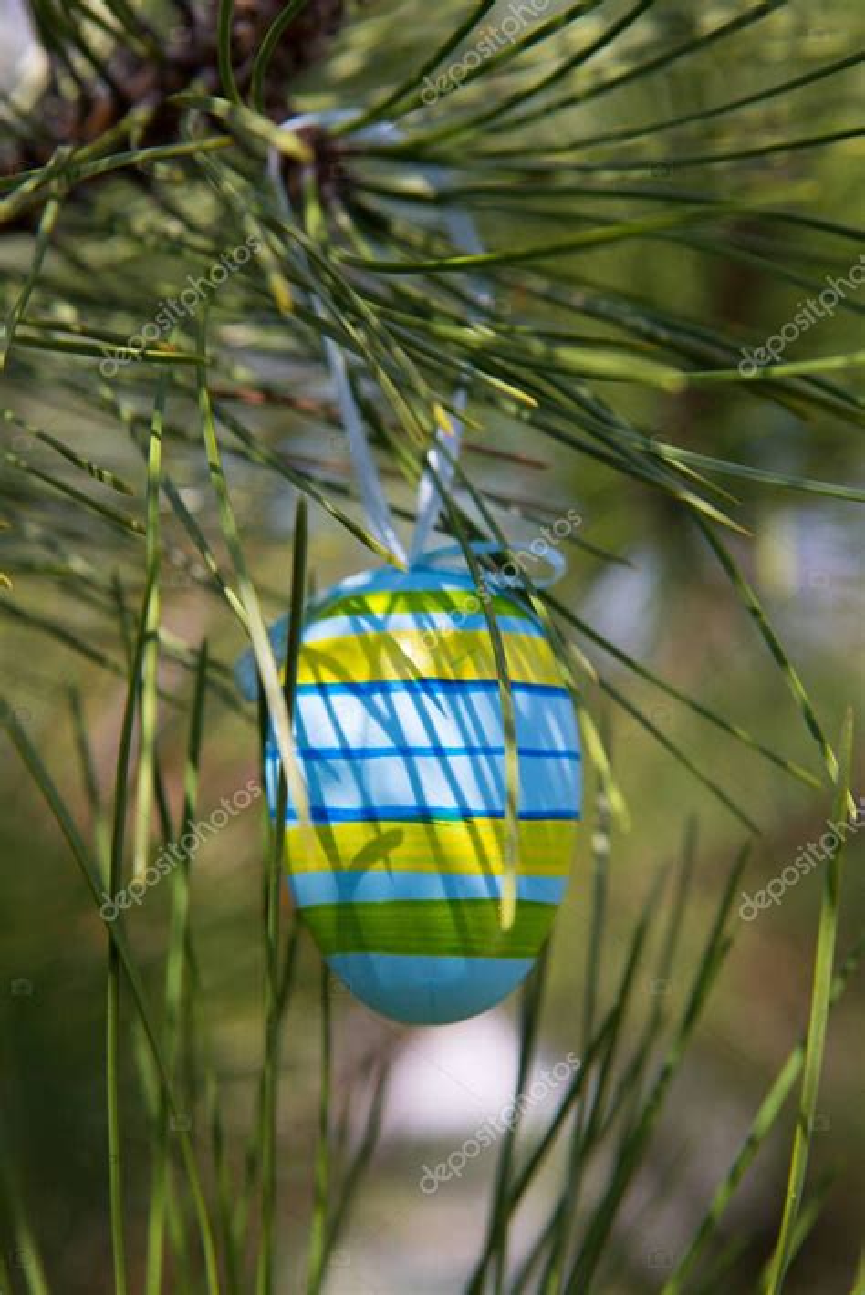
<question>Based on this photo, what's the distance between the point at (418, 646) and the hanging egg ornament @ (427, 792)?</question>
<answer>Between the point at (418, 646) and the hanging egg ornament @ (427, 792), the distance is 2.0 cm.</answer>
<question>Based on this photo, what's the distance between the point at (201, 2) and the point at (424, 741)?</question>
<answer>Between the point at (201, 2) and the point at (424, 741), the distance is 13.0 cm.</answer>
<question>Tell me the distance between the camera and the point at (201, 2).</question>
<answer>From the viewpoint of this photo, the point at (201, 2) is 36.4 cm away.</answer>
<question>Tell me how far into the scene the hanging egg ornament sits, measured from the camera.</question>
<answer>In this image, the depth of the hanging egg ornament is roughly 30.6 cm.</answer>
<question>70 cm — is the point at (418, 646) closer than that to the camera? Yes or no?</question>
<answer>yes</answer>
